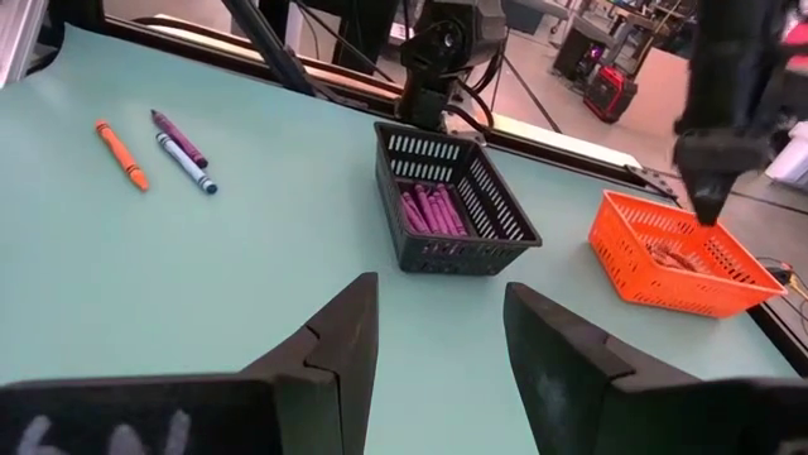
How do I reposition the tool tip sideways and up or down so it's aimed at the blue crayon seen at <169, 145>? No need to be exact.
The move is 21 cm to the left and 0 cm up.
Which horizontal and vertical shift centers the end effector on the orange crayon seen at <116, 145>? No need to be exact.
The offset is 23 cm to the left and 1 cm up.
Robot, how far forward along the approach axis is the purple wax crayon seen at <419, 188> from your fingertips? No need to be exact.
29 cm from the fingertips.
How far must the jaws travel forward to reach the level of the orange crayon seen at <116, 145>? No need to be exact.
21 cm from the fingertips.
